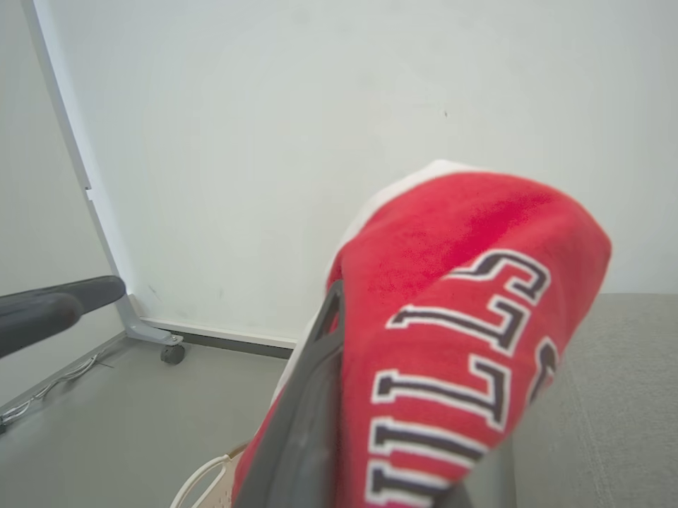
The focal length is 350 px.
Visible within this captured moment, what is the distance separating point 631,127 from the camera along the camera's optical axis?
49.4cm

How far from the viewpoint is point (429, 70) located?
587mm

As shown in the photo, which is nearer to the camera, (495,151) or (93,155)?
(495,151)

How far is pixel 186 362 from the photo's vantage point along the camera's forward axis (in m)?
1.017

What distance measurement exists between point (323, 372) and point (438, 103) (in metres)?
0.625

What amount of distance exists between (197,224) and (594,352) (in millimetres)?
874

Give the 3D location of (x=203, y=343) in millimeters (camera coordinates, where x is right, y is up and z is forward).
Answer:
(-416, -276, 1074)

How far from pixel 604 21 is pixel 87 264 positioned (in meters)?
1.232

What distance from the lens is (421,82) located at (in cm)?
59.7

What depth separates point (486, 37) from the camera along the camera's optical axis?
538 mm

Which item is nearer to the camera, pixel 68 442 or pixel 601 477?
pixel 601 477

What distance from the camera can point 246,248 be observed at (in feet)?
2.885

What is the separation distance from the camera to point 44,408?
90.1 cm

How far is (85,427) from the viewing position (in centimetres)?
81.8

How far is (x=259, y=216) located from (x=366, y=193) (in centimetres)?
27.6

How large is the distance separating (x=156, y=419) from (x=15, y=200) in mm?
596

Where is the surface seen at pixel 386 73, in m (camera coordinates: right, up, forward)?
(0.083, 0.314, 0.616)

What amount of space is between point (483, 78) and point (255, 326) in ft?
2.582

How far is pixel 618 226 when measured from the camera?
539mm

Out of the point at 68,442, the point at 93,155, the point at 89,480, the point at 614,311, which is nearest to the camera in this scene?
the point at 614,311

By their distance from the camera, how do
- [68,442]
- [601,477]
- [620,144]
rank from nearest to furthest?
[601,477] → [620,144] → [68,442]

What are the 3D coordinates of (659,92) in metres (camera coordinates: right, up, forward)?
(0.466, 0.238, 0.466)

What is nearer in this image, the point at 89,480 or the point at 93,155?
the point at 89,480
